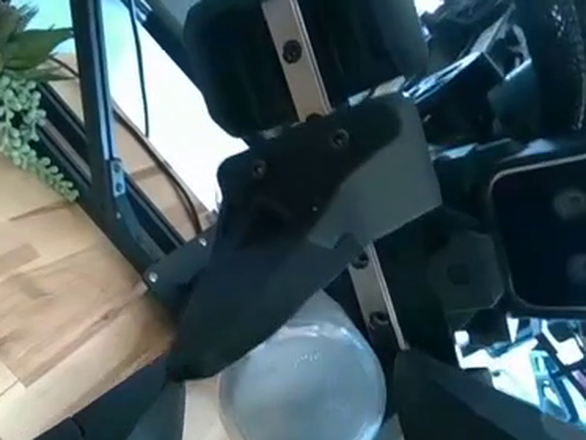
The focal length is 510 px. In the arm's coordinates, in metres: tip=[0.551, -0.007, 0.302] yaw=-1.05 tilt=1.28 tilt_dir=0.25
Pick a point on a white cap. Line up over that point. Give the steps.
White cap: pixel (305, 392)
Where the gripper would land: (300, 368)
Error right in the image ≈ 0.002 m
Error up in the image ≈ -0.004 m
Image right, in the arm's axes = (cos(yaw), sin(yaw)) = (cos(-1.05), sin(-1.05)) = (0.498, -0.867)
Image up, in the arm's axes = (-sin(yaw), cos(yaw)) = (0.867, 0.498)
Move = error right × image right + error up × image up = 0.002 × (0.498, -0.867) + (-0.004) × (0.867, 0.498) = (-0.002, -0.004) m
New position = tip + move = (0.551, -0.007) + (-0.002, -0.004) = (0.549, -0.011) m
Length of the move = √((-0.002)² + (-0.004)²) = 0.004 m
Lined up already (within 0.02 m)? 0.004 < 0.02, so yes
